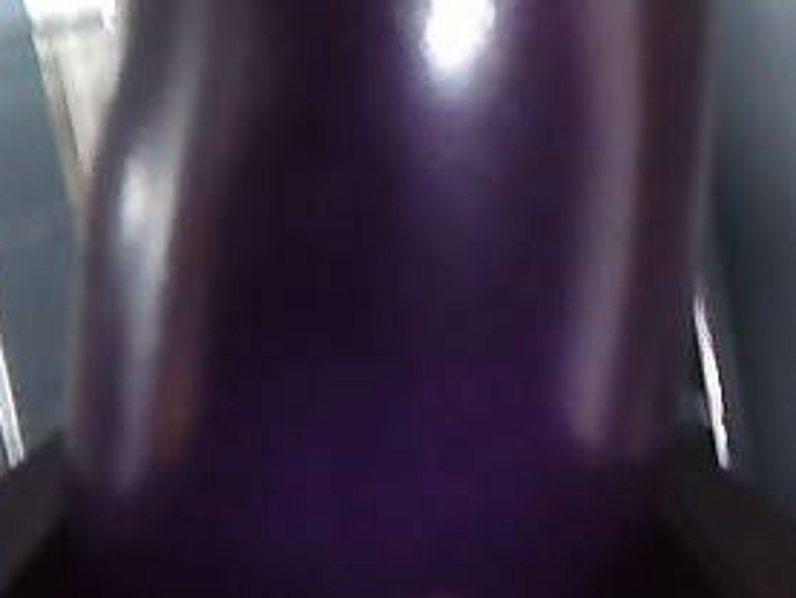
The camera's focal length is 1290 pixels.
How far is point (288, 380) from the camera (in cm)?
7.5
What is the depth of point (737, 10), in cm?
34.1
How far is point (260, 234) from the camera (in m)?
0.076
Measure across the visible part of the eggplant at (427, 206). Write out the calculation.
True size ≈ 3.9 cm
Endpoints: (94, 181), (693, 227)
Size in the image = sqrt((693 - 94)^2 + (227 - 181)^2) = 601 px
